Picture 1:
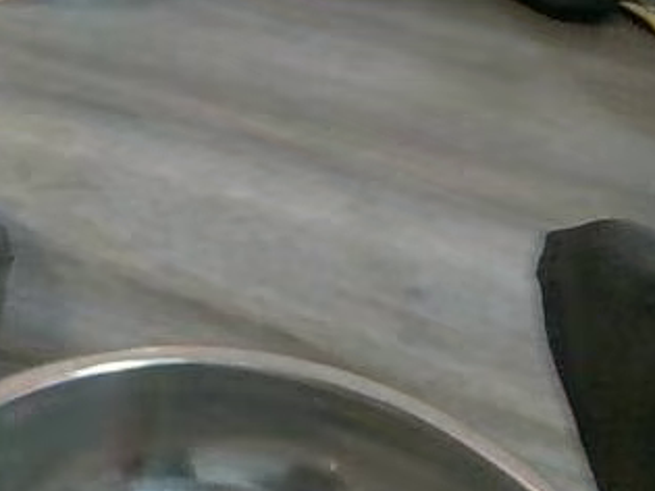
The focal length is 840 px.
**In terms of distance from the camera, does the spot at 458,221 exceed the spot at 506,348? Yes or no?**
yes

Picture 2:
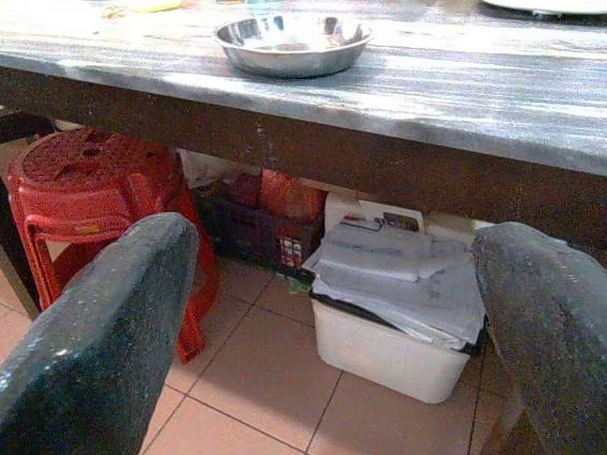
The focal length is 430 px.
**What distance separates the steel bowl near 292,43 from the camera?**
~18 inches

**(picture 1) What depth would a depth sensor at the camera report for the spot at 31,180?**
~10 inches

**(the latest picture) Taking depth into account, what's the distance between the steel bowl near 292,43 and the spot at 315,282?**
~19 inches

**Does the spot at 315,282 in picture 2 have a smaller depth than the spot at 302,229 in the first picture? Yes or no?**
no

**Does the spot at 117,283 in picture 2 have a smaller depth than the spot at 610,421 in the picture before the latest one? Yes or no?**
yes

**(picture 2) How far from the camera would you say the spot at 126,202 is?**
~30 inches

